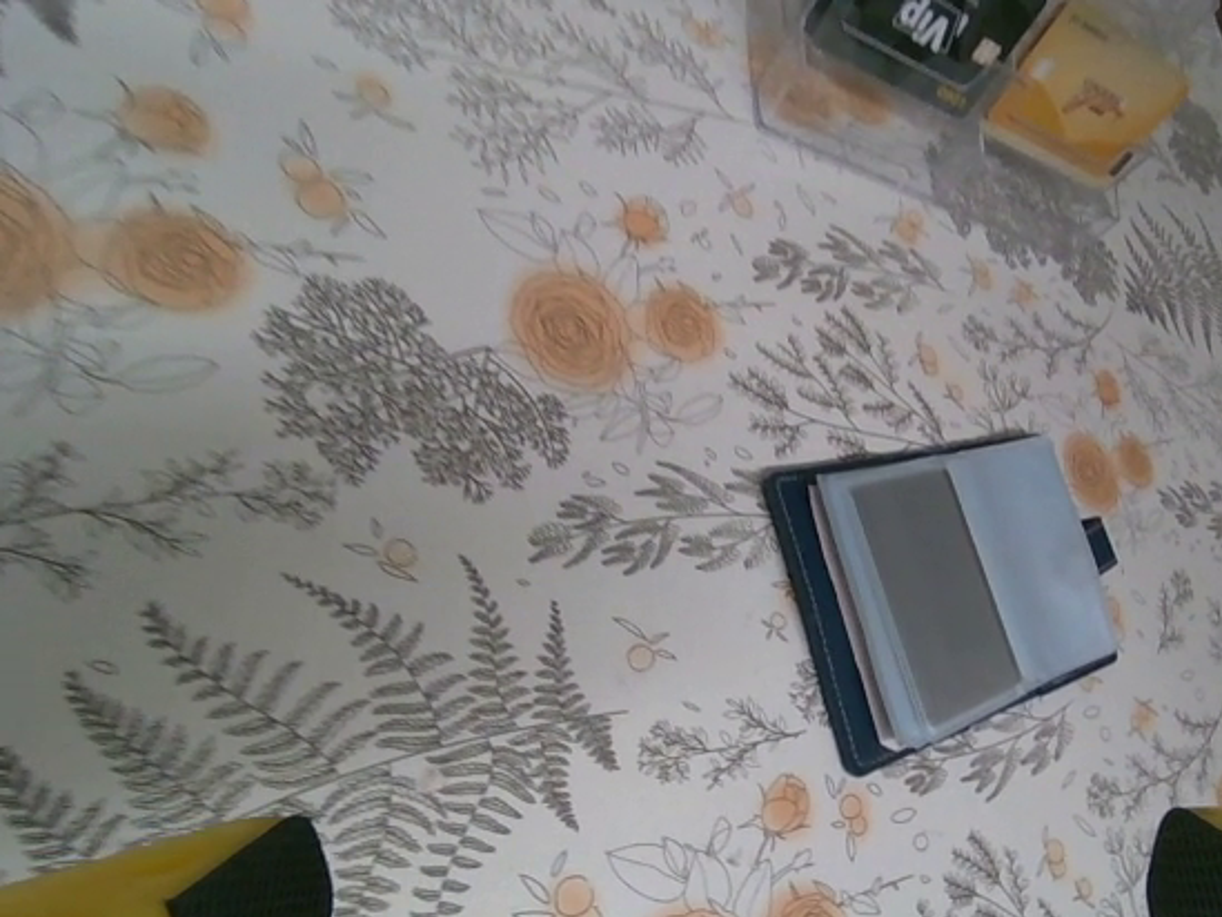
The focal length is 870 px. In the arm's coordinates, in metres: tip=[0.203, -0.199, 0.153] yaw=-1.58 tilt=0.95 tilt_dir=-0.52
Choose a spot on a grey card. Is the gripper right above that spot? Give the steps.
Grey card: at (933, 597)
Going straight down, the gripper lands at: (400, 851)
Offset right in the image: about 0.171 m
Offset up in the image: about 0.083 m
Image right, in the arm's axes = (cos(yaw), sin(yaw)) = (cos(-1.58), sin(-1.58)) = (-0.009, -1.000)
Image up, in the arm's axes = (-sin(yaw), cos(yaw)) = (1.000, -0.009)
Move = offset right * image right + offset up * image up = 0.171 * (-0.009, -1.000) + 0.083 * (1.000, -0.009) = (0.081, -0.172) m
Target = tip + move = (0.203, -0.199) + (0.081, -0.172) = (0.284, -0.371) m
Length of the move = sqrt(0.081^2 + (-0.172)^2) = 0.190 m
Lined up (within 0.02 m)? 0.190 >= 0.02, so no
